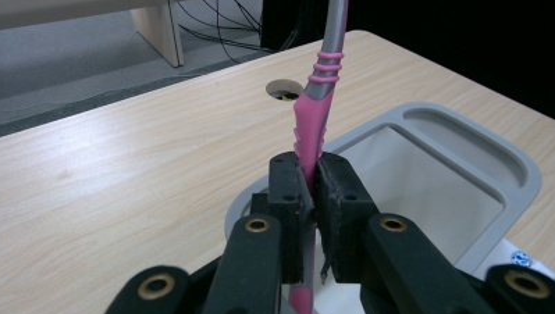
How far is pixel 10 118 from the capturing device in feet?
4.089

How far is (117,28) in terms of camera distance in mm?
1915

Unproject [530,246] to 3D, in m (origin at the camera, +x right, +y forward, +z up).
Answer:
(0.213, 0.249, -0.076)

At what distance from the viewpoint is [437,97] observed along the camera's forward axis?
0.394 metres

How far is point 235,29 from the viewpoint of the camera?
75.08 inches

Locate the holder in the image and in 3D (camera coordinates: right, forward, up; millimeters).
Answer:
(523,170), at (119, 143, -6)

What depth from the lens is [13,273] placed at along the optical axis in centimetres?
20.1

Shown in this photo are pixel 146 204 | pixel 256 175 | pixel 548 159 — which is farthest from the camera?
pixel 548 159

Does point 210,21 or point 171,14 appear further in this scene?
point 210,21

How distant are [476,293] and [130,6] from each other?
1.618 metres

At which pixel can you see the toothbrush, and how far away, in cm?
(313, 121), 8.9 cm

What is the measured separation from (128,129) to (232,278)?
0.294 meters

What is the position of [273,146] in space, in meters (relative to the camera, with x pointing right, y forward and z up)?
(-0.004, 0.307, 0.011)

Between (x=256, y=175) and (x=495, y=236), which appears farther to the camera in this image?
(x=256, y=175)

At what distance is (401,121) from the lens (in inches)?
6.30

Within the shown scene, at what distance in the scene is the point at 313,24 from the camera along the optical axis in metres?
1.262

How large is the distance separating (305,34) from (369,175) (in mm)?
1233

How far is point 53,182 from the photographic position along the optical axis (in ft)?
0.835

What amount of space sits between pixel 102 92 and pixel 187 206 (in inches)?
56.67
